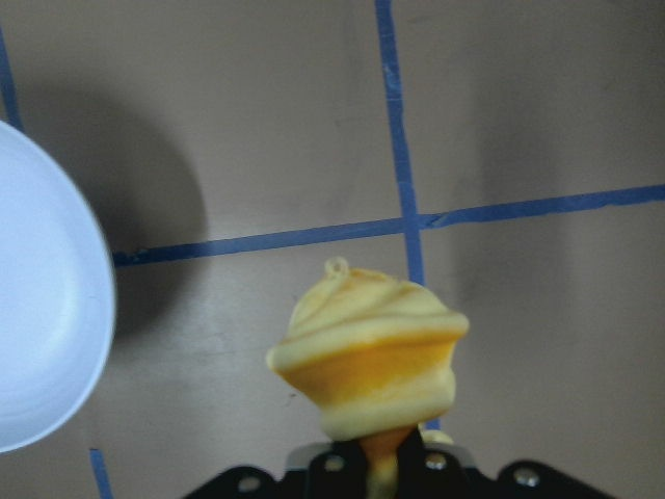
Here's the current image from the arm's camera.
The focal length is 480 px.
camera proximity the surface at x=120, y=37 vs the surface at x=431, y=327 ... The surface at x=431, y=327
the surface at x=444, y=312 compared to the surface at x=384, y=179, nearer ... The surface at x=444, y=312
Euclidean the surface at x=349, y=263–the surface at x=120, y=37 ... 20.1 cm
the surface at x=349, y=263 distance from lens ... 31.7 cm
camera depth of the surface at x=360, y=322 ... 11.5 cm
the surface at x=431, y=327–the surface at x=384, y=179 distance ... 20.0 cm
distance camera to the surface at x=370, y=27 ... 28.8 cm
